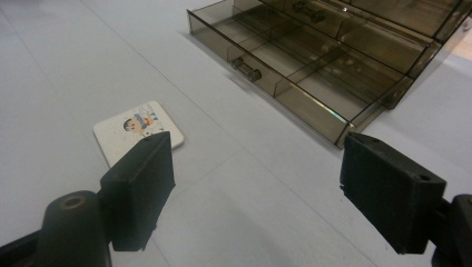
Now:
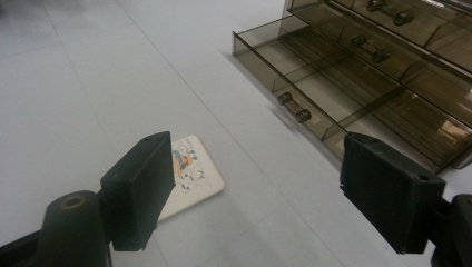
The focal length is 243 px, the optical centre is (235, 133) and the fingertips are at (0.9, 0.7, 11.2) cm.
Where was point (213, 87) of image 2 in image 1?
[172, 61]
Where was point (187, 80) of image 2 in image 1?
[147, 57]
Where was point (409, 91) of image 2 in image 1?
[350, 49]
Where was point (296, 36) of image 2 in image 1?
[250, 14]
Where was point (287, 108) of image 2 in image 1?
[240, 71]
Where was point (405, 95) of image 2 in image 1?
[348, 53]
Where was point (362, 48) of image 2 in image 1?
[303, 13]
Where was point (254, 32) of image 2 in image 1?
[208, 11]
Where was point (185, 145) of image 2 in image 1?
[146, 109]
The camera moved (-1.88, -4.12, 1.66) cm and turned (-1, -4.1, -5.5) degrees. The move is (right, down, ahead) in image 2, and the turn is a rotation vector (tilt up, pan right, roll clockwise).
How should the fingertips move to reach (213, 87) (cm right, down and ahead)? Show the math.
In image 1: (172, 61)
Lens distortion: small
With the camera's turn undone = (172, 61) rotated by (1, 4.1, 5.5) degrees = (197, 53)
Parallax in y = 53 - 87 = -34 px
Pixels from centre = 53 - 133 = -80 px
Depth = (focal length * move down - pixels from centre * move ahead) / parallax = (243 * (-4.12) - (-80) * 1.66) / (-34) = (-1001.16 - (-132.8)) / (-34) = -868.36 / (-34) = 25.5 cm
Right of the camera = (x - centre x) * depth / focal length = (213 - 235) * 25.5 / 243 = -2.3 cm
Down from the camera = (y - centre y) * depth / focal length = (87 - 133) * 25.5 / 243 = -4.8 cm
From the fingertips = (right, down, depth) - fingertips = (-2.3, -4.8, 25.5) - (0.9, 0.7, 11.2) = (-3.2, -5.5, 14.3) cm
If I closed now, would that point be between the fingertips? no
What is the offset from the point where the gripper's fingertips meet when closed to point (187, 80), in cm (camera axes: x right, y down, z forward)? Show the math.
In image 1: (147, 57)
Lens distortion: small
With the camera's turn undone = (147, 57) rotated by (1, 4.1, 5.5) degrees = (173, 47)
Parallax in y = 47 - 80 = -33 px
Pixels from centre = 47 - 133 = -86 px
Depth = (focal length * move down - pixels from centre * move ahead) / parallax = (243 * (-4.12) - (-86) * 1.66) / (-33) = (-1001.16 - (-142.76)) / (-33) = -858.4 / (-33) = 26.0 cm
Right of the camera = (x - centre x) * depth / focal length = (187 - 235) * 26.0 / 243 = -5.1 cm
Down from the camera = (y - centre y) * depth / focal length = (80 - 133) * 26.0 / 243 = -5.7 cm
From the fingertips = (right, down, depth) - fingertips = (-5.1, -5.7, 26.0) - (0.9, 0.7, 11.2) = (-6.0, -6.4, 14.8) cm
If I closed now, would that point be between the fingertips? no
